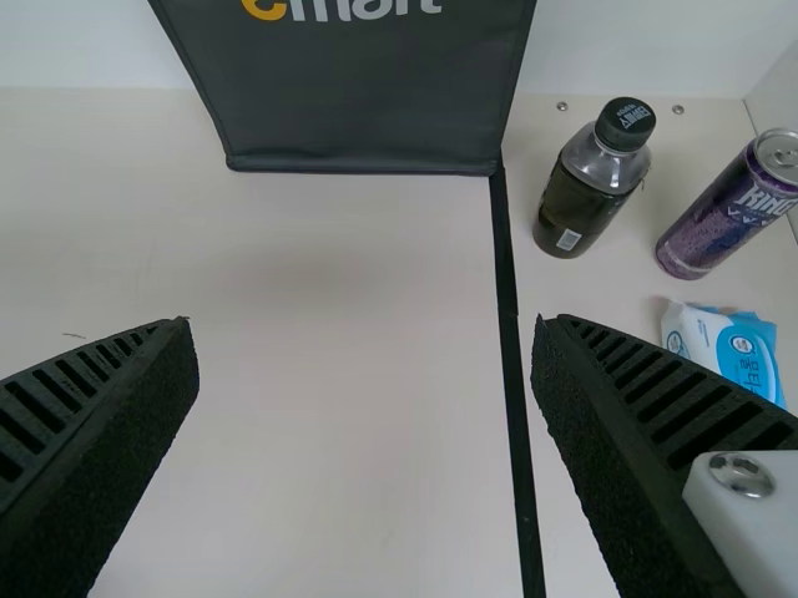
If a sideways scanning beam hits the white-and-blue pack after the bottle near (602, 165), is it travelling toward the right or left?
Right.

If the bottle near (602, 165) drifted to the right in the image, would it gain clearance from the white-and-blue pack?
No.

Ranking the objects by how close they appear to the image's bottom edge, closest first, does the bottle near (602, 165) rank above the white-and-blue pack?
No.

